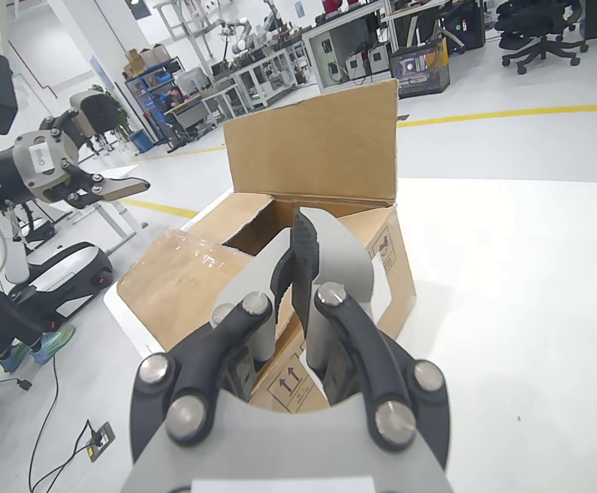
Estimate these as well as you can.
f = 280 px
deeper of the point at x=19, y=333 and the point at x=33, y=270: The point at x=33, y=270
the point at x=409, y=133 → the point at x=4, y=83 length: 7.5 feet
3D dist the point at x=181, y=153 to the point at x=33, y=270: 11.2 feet
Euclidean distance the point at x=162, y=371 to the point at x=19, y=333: 7.0 feet
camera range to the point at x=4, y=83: 0.6 feet
